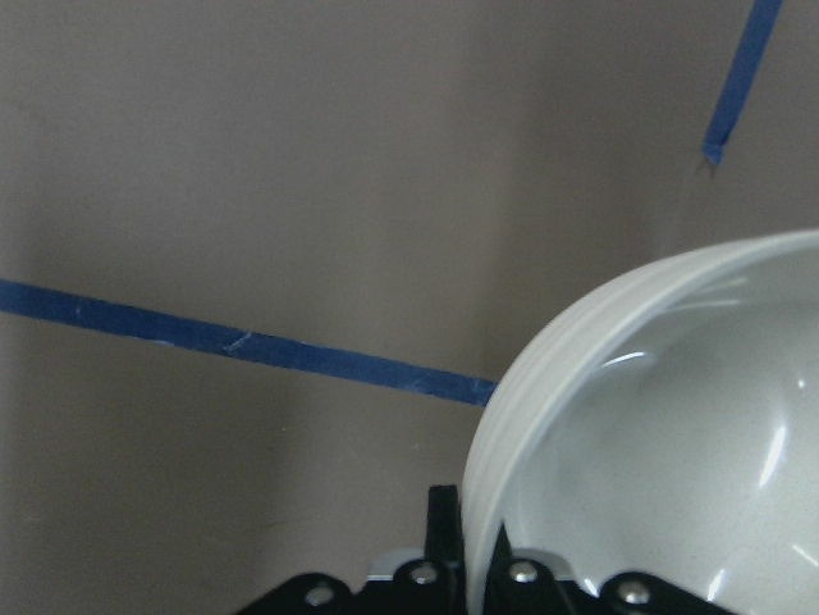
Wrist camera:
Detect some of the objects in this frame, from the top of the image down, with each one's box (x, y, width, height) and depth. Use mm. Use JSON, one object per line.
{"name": "blue tape strip", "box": [703, 0, 79, 165], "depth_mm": 189}
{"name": "blue tape strip", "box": [0, 279, 495, 127], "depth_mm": 171}

